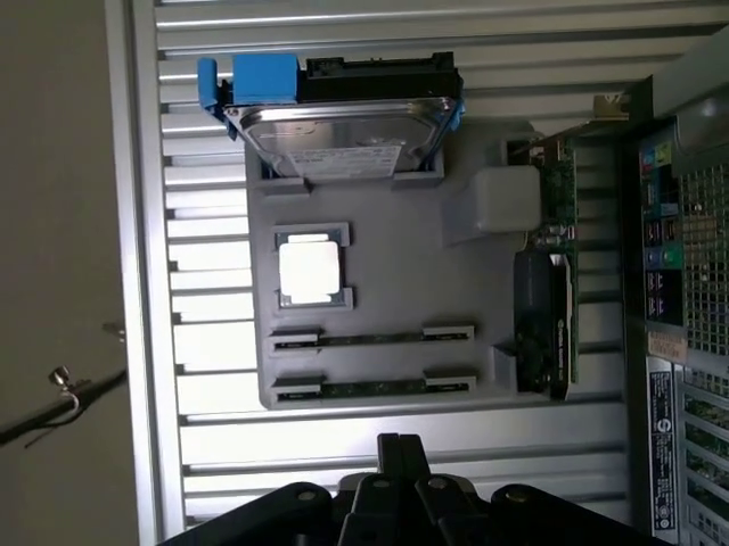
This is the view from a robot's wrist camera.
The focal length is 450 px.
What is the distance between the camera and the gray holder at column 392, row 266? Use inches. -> Approximately 13.2 in.
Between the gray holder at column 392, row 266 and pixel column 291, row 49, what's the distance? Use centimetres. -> Close to 18.4 cm.
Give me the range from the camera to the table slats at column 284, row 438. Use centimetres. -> I'd say 34.7 cm.
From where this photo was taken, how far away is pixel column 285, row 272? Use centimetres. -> 32.0 cm, roughly.
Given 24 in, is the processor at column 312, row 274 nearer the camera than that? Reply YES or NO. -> YES
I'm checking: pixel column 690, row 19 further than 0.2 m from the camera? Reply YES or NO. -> YES
